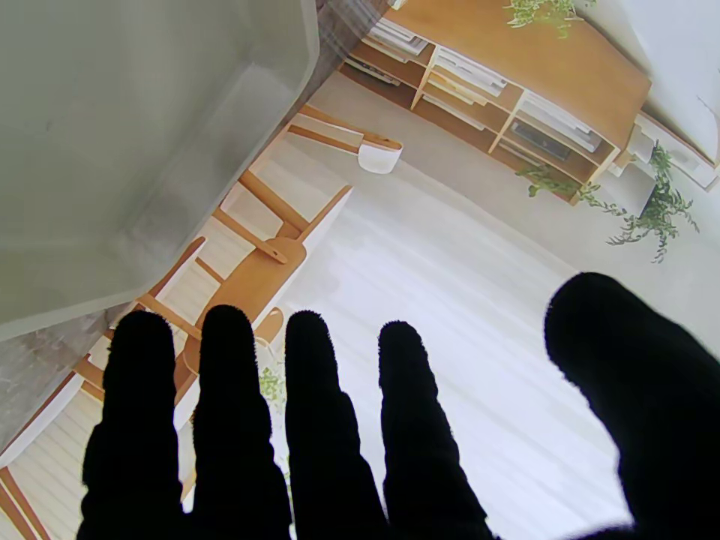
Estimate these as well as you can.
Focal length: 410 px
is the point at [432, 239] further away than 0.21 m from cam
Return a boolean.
true
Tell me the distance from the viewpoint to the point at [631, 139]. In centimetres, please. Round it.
Somewhere near 53 cm.
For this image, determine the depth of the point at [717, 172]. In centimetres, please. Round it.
Approximately 56 cm.
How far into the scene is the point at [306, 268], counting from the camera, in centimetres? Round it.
Depth: 45 cm.
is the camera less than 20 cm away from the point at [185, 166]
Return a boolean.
false
